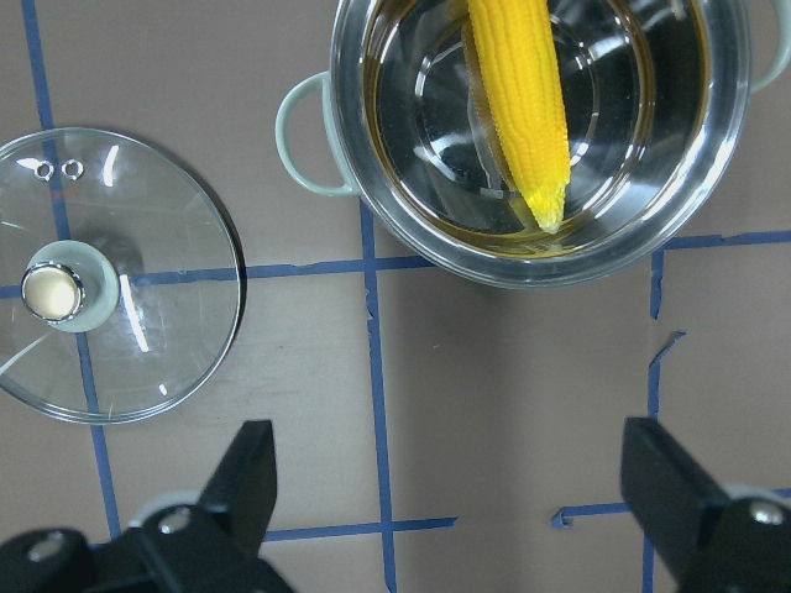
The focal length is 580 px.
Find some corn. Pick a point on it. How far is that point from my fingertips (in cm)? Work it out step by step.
Where the fingertips would meet: pixel (447, 434), depth ≈ 15.9 cm
Corn: pixel (512, 30), depth ≈ 35.3 cm
Forward = object depth - fingertip depth = 35.3 - 15.9 = 19.4 cm
Right of the fingertips ≈ 5.4 cm
Down from the fingertips ≈ -20.0 cm
Distance = √(forward² + right² + down²) = √(19.4² + 5.4² + (-20.0)²) = 28.4 cm
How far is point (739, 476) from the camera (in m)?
0.53
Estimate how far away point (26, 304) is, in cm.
40.6
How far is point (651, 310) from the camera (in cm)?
49.2
